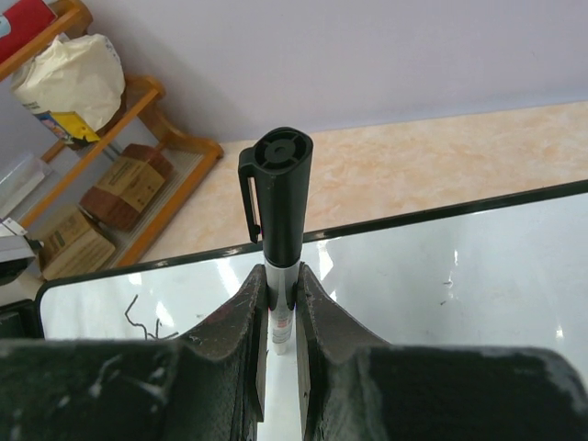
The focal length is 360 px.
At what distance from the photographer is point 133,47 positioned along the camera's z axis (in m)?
0.597

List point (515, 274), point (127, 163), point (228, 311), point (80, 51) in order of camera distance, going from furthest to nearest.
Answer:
point (127, 163)
point (80, 51)
point (515, 274)
point (228, 311)

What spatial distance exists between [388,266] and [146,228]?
0.506 meters

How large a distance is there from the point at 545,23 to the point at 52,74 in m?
0.606

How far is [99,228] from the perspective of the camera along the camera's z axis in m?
0.620

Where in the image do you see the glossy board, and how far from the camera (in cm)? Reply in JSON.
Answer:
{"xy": [441, 277], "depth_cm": 18.1}

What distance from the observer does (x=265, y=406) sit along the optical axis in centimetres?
22.0

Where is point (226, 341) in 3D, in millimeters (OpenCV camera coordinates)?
(-14, 25, 76)

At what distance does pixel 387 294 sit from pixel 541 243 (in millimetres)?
76

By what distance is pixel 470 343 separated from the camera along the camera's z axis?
0.177 m

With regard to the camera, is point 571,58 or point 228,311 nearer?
point 228,311

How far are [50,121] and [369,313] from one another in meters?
0.546

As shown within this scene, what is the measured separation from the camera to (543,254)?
165 millimetres

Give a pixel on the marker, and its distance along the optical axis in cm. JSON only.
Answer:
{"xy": [282, 211], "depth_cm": 7.9}

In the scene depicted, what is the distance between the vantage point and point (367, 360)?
0.112 ft

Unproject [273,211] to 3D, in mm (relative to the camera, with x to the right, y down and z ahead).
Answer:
(-4, -3, 79)

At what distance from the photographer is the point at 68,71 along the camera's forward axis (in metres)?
0.486

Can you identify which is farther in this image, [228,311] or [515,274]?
[515,274]

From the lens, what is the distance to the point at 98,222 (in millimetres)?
645
